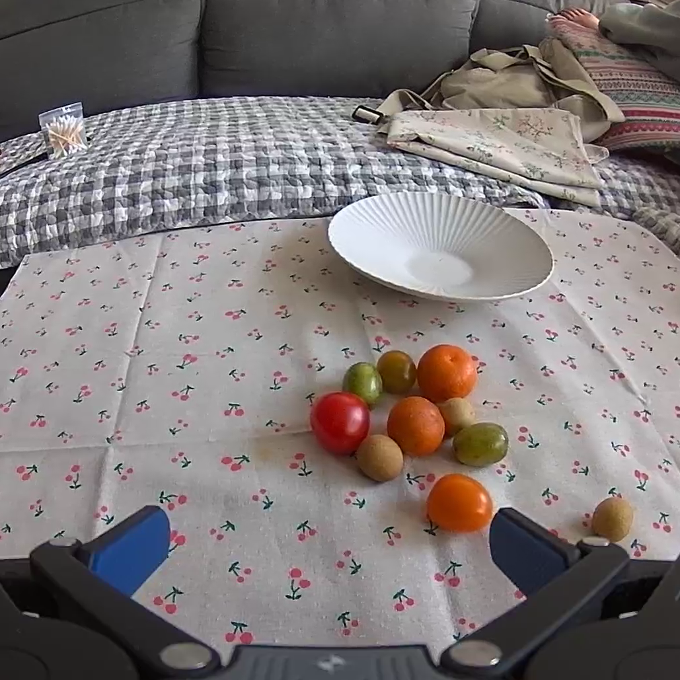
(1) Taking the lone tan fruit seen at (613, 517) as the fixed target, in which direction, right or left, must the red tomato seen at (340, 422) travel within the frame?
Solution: right
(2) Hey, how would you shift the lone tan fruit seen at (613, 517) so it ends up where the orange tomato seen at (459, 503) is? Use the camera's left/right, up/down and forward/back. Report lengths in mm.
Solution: 95 mm left, 13 mm up and 11 mm forward
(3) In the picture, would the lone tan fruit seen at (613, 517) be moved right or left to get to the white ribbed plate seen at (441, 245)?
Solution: left
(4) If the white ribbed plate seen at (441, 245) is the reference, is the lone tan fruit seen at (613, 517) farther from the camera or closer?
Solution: closer
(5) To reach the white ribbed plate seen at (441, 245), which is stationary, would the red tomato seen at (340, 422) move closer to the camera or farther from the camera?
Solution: farther
